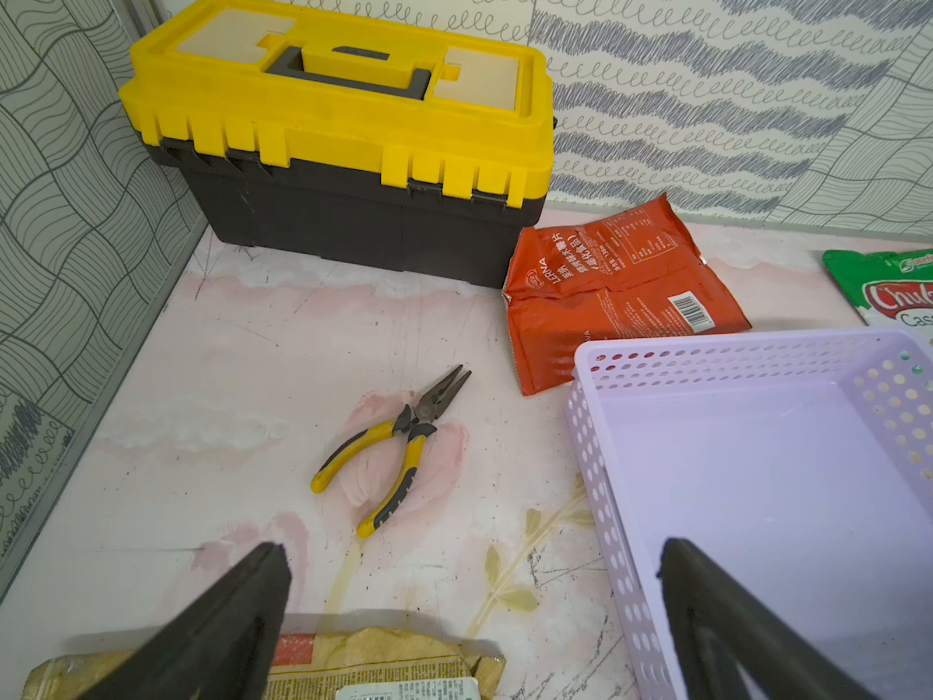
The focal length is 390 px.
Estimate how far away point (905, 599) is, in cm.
30.8
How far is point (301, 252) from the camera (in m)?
0.442
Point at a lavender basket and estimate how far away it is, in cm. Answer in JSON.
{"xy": [782, 448], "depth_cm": 37.0}
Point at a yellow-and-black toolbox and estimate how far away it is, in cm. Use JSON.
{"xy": [354, 139], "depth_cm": 31.3}
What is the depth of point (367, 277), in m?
0.441
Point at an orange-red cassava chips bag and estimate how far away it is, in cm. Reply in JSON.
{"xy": [611, 278], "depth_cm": 45.7}
